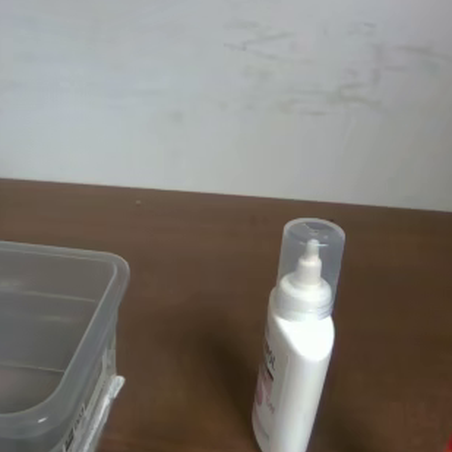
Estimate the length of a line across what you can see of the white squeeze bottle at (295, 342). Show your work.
Actual size ≈ 3.4 cm
Opposite edges: (265, 338), (331, 348)
Size in pixels = √((331 - 265)² + (348 - 338)²) = 67 px
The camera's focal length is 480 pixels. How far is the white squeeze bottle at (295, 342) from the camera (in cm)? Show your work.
Distance from the camera = focal length × actual size / size in pixels = 480 × 3.4 / 67 = 24.4 cm
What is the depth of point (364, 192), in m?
0.616
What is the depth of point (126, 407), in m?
0.311
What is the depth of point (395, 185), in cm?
60.7
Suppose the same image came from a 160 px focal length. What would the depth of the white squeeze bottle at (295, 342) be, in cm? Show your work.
Distance from the camera = focal length × actual size / size in pixels = 160 × 3.4 / 67 = 8.1 cm
